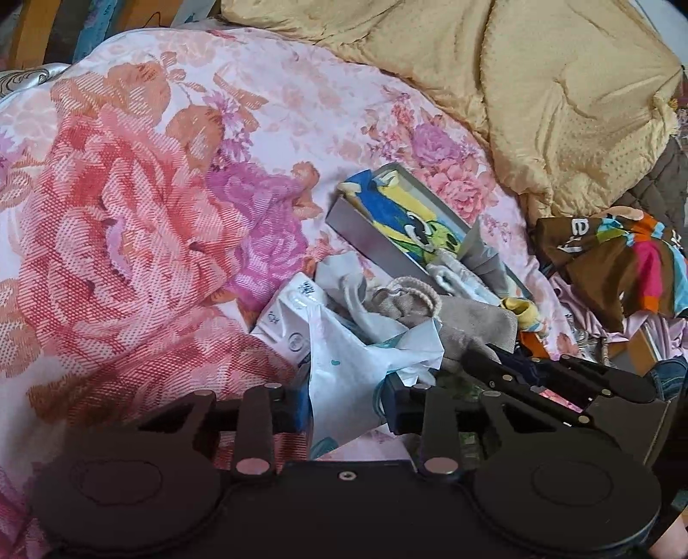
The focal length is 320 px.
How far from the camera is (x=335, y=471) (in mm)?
61

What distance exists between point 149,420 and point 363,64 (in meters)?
0.72

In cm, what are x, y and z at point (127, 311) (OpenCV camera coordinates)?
(-9.6, 0.6, 11.7)

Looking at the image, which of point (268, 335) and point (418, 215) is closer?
point (268, 335)

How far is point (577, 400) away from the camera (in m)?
0.17

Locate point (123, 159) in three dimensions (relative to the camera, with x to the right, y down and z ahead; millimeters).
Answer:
(-114, -70, 123)

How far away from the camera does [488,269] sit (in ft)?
1.22

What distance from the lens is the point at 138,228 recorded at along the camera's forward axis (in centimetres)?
13.0

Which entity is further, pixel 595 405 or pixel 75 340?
pixel 595 405

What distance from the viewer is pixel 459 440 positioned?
0.227 ft

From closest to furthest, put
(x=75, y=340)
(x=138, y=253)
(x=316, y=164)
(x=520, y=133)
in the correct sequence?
(x=75, y=340), (x=138, y=253), (x=316, y=164), (x=520, y=133)

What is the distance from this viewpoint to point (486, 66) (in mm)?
631

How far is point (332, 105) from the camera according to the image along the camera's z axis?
43.9 cm

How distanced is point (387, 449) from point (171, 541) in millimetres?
184

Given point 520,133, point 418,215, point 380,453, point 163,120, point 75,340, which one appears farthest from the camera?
point 520,133

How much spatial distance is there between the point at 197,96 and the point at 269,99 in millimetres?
108

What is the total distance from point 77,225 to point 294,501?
0.442ft

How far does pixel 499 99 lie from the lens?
649mm

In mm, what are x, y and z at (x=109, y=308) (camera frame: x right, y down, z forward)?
(-103, 5, 111)

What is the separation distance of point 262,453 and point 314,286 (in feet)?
0.56

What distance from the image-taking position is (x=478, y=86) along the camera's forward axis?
0.64 metres

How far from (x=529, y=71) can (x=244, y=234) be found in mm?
1008

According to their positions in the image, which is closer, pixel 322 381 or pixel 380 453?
pixel 322 381
